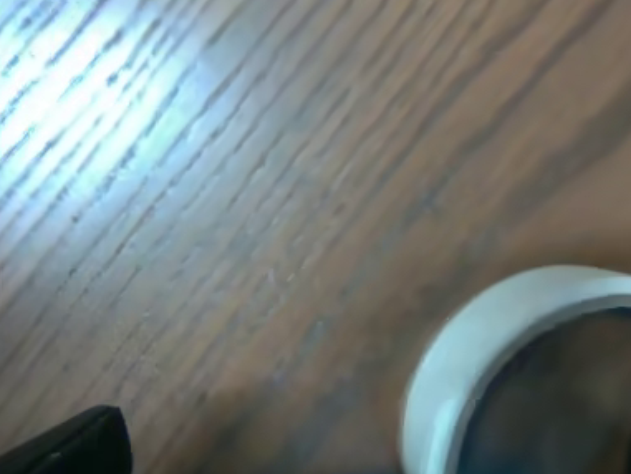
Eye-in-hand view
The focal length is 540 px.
Is the spot at pixel <9, 98> in excess of 5.5 cm from the lens?
=> Yes
how far is the spot at pixel <545, 10> from the spot at pixel <252, 335> in real life
Tell me briefly.
=> Approximately 10.9 cm.
Checking: how far is the spot at pixel <22, 60> from the spot at pixel <9, 98>? Tell me briefly.
=> Close to 0.9 cm.
i need the depth for the spot at pixel <605, 140>
Tell me briefly.
=> Roughly 13.4 cm from the viewpoint.
